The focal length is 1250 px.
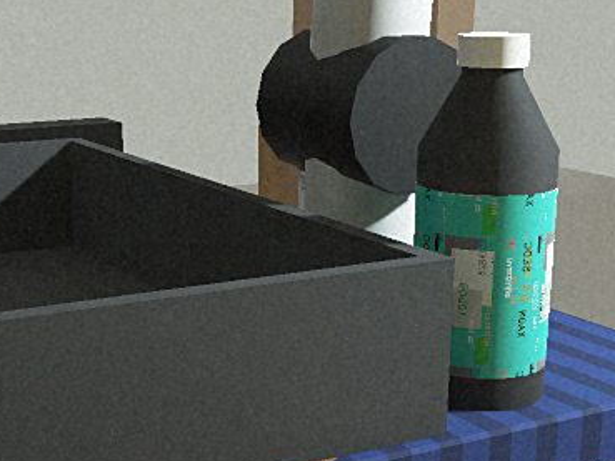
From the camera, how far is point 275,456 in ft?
1.574

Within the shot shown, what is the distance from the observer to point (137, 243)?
2.455 ft

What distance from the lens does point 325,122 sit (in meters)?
0.619

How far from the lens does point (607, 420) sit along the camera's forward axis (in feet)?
1.854

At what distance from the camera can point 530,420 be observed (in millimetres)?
544

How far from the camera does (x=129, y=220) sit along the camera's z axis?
29.74 inches

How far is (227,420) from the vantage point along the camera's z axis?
46.5cm

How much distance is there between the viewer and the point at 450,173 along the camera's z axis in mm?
536
